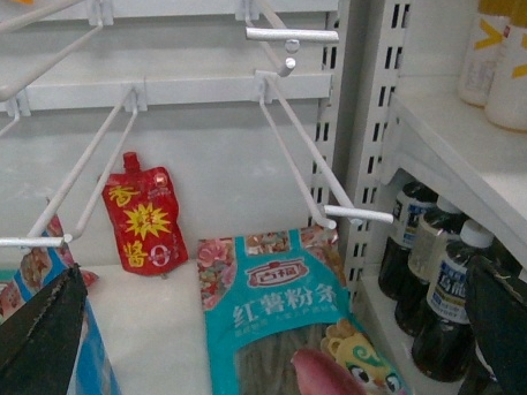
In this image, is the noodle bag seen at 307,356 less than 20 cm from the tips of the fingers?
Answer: No
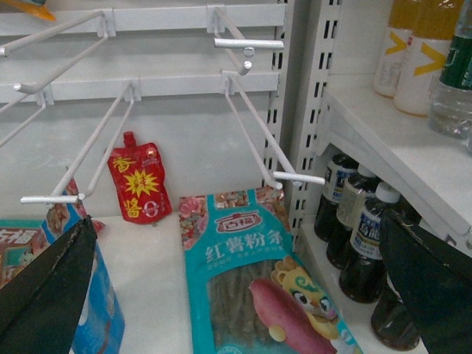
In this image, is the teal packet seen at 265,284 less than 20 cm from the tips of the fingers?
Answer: No
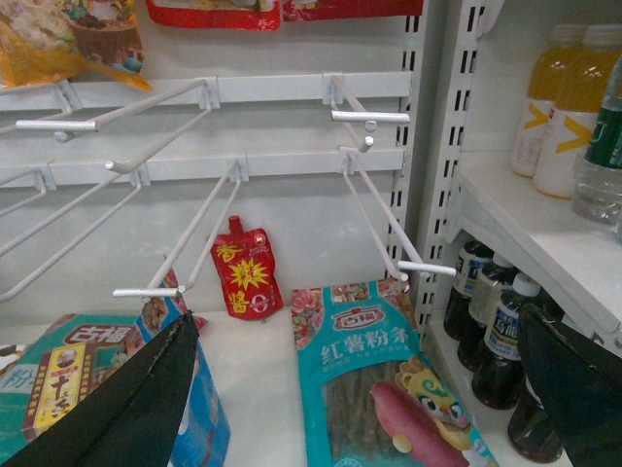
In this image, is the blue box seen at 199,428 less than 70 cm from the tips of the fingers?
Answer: Yes
